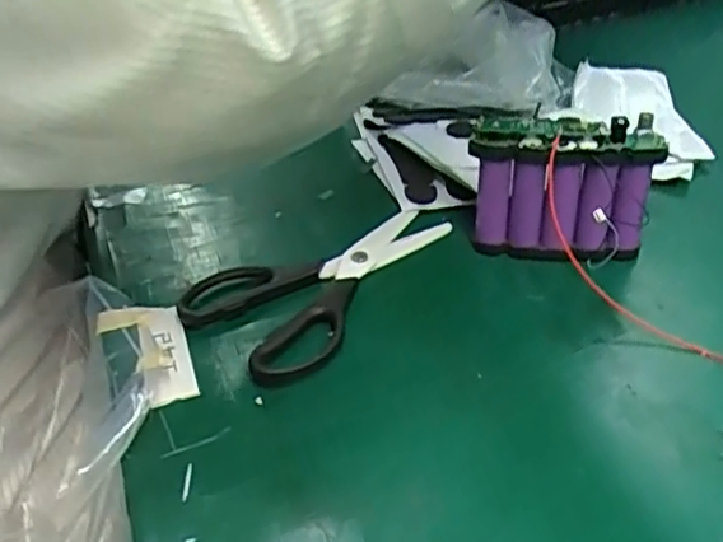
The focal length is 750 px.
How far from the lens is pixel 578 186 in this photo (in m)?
0.457

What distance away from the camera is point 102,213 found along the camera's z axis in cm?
57.9

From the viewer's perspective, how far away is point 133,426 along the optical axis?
377 millimetres

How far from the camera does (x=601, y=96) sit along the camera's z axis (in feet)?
2.026

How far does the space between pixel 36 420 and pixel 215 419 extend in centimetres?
23.9

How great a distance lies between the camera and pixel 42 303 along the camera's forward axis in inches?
21.12

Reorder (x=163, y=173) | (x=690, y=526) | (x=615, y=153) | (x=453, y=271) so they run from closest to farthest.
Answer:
(x=690, y=526) → (x=163, y=173) → (x=615, y=153) → (x=453, y=271)

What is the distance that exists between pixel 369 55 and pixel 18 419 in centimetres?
39.3

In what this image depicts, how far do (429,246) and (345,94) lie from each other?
162 millimetres

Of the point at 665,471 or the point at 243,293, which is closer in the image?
the point at 665,471

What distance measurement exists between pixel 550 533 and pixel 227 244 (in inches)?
11.59

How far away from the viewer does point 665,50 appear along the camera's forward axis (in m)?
0.899

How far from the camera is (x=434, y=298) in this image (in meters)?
0.490

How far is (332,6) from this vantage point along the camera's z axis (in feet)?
1.116

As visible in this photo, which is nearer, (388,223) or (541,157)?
(541,157)

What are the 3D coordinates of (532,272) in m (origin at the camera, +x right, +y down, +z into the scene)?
(0.113, 0.001, 0.488)

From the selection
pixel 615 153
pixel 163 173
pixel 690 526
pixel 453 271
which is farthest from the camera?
pixel 453 271

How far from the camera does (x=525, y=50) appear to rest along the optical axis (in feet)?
1.909

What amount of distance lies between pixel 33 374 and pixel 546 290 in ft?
1.241

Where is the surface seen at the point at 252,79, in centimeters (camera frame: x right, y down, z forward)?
(-4.8, -8.5, 33.4)

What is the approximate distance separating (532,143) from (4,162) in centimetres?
29.0

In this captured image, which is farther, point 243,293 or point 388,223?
point 388,223

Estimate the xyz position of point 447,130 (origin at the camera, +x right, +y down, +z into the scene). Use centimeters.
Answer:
(6.8, -11.0, 58.5)
